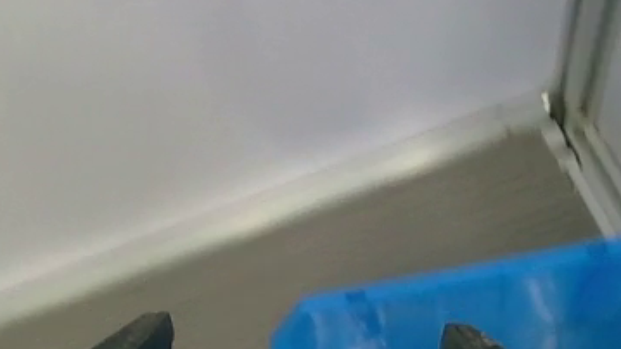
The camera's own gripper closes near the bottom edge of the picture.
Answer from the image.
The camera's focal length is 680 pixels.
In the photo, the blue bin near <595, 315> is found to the right of the gripper.
